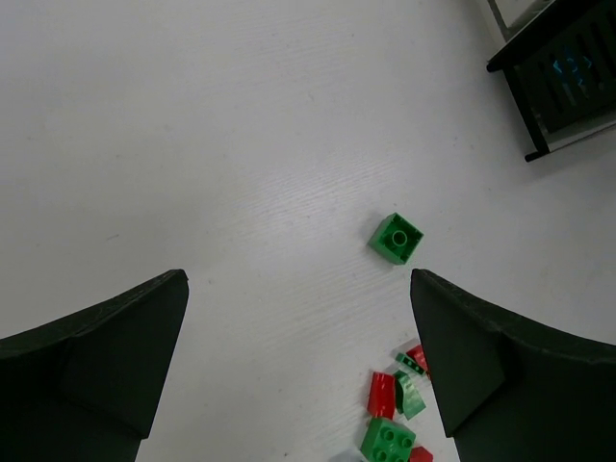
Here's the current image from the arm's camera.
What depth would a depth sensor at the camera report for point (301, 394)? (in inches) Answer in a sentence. The camera is 11.9 inches from point (301, 394).
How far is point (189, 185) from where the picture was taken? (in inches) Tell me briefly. Looks like 12.1 inches.
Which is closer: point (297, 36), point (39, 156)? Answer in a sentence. It's point (39, 156).
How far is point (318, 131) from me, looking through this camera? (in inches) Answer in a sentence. Point (318, 131) sits about 13.2 inches away.
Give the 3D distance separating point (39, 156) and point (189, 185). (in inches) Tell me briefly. Straight line: 4.4 inches.
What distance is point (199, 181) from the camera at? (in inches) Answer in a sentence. That's 12.1 inches.
